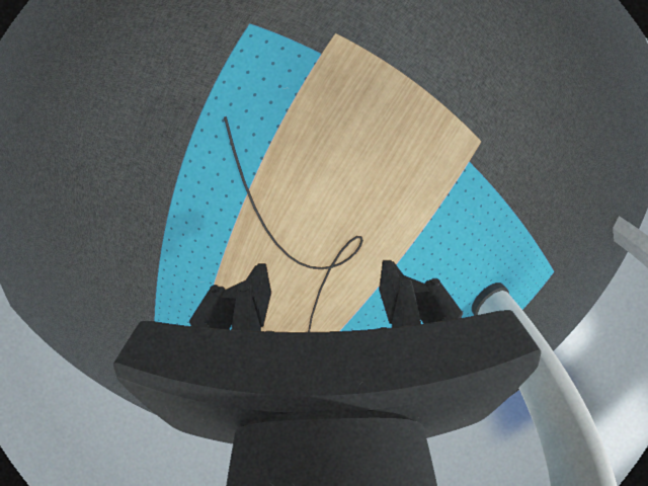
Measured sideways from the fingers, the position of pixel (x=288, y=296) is 2 inches to the left.
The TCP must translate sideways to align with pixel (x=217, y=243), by 6 inches to the left.
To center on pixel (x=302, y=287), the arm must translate left.
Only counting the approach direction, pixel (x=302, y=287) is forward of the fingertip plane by 7 inches.
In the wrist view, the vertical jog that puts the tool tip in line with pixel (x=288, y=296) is 7 inches down.
